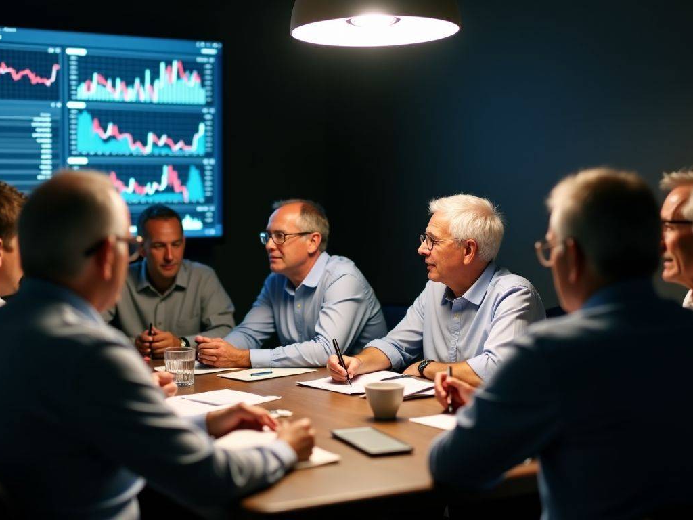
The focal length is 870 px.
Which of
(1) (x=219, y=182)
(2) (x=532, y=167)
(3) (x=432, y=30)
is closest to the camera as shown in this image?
(3) (x=432, y=30)

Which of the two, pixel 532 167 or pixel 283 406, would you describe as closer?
pixel 283 406

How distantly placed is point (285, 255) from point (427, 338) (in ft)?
2.60

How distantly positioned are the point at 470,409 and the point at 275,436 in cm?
56

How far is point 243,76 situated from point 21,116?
50.8 inches

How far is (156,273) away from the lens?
4134 mm

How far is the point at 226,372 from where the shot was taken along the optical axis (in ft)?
10.1

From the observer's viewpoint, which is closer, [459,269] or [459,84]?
[459,269]

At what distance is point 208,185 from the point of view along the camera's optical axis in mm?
4697

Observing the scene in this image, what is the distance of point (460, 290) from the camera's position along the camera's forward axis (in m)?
3.20

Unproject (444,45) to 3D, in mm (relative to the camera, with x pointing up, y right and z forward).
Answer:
(1080, 494, 4379)

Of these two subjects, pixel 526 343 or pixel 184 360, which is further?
pixel 184 360

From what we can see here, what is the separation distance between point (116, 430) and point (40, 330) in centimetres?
23

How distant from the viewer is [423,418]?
2.26 m

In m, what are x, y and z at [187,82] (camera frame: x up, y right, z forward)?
(0.95, -0.85, 4.59)

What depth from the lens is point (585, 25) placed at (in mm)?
3560

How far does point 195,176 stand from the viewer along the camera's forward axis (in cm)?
465

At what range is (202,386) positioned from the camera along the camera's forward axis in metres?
2.76

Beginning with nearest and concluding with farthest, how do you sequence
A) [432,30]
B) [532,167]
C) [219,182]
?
[432,30] < [532,167] < [219,182]

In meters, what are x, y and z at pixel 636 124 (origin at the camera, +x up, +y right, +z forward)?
(0.52, 1.11, 3.37)

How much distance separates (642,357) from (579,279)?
191 millimetres

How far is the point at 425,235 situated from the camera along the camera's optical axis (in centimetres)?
326

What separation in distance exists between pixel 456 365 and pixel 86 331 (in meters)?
1.54
